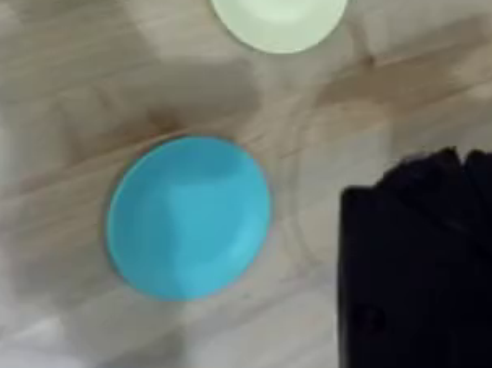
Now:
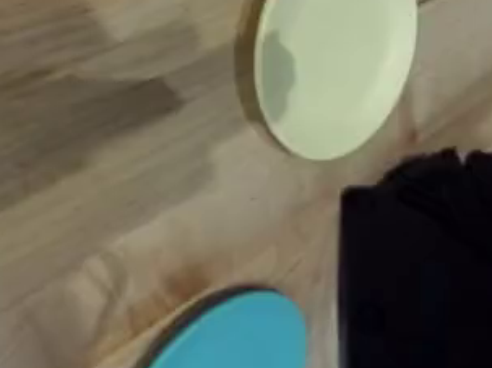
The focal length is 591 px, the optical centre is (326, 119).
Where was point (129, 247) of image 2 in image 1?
[124, 79]
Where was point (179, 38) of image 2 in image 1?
out of view
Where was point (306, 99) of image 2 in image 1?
[257, 10]
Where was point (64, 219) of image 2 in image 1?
[82, 49]
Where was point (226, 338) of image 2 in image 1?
[197, 166]
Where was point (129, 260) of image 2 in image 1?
[124, 88]
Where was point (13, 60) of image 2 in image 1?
out of view
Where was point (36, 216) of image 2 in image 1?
[65, 42]
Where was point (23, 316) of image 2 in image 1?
[57, 102]
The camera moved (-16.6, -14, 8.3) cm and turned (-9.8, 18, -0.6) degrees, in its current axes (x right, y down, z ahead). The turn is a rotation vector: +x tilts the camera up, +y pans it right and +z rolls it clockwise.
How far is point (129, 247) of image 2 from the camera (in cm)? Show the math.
Match in image 1: (124, 79)
Lens distortion: small
Without the rotation = (124, 79) rotated by (9.8, -18, 0.6) degrees = (-127, -47)
Shift in y = -47 − 247 = -294 px
Pixels from centre = -47 − 119 = -166 px
Depth = (focal length × move down − pixels from centre × move ahead) ÷ shift = (591 × (-14) − (-166) × 8.3) ÷ (-294) = (-8274 − (-1377.8)) ÷ (-294) = -6896.2 ÷ (-294) = 23.5 cm
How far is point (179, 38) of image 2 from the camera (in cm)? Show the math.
Match in image 1: out of view, so can't triangulate
Depth by eye ≈ 22.7 cm
